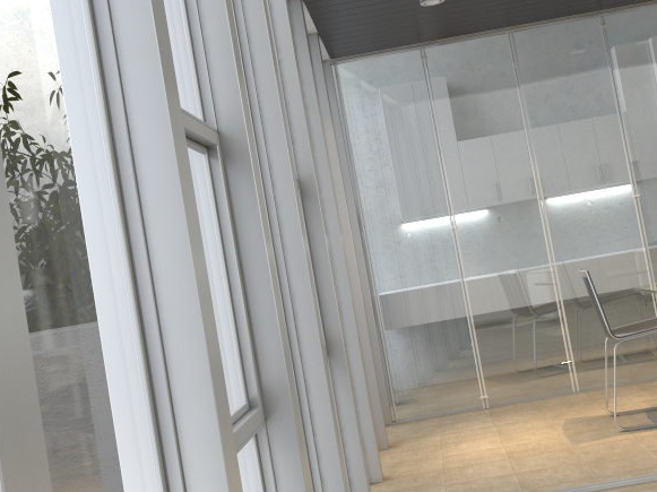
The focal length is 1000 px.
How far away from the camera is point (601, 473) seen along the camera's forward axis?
15.7 feet

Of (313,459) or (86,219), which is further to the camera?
(313,459)

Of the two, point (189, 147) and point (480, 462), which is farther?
point (480, 462)

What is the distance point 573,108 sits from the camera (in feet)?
23.7

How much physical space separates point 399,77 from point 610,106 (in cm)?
155

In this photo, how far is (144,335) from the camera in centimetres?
186

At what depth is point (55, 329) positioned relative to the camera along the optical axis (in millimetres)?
1461

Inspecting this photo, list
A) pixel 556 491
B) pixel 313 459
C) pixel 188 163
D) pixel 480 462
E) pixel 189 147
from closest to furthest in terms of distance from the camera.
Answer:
pixel 188 163 → pixel 189 147 → pixel 313 459 → pixel 556 491 → pixel 480 462

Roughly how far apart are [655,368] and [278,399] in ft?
16.5

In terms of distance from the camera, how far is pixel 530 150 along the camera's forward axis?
726 cm

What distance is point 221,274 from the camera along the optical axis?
2685 millimetres

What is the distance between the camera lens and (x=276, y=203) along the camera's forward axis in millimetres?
3699

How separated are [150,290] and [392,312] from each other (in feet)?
18.2

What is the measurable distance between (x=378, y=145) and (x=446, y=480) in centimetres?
288

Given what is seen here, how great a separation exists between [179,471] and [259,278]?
979 millimetres

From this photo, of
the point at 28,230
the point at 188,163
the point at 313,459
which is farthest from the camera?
the point at 313,459

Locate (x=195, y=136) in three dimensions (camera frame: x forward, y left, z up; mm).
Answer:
(2525, 334, 276)

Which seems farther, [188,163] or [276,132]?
[276,132]

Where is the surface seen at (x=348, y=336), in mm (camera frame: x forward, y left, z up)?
(5500, -113, -492)

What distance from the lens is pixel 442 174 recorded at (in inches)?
286

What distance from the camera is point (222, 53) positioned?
279 cm

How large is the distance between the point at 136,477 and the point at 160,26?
0.83 metres

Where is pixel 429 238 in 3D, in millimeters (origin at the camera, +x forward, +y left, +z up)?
(7287, -734, 58)
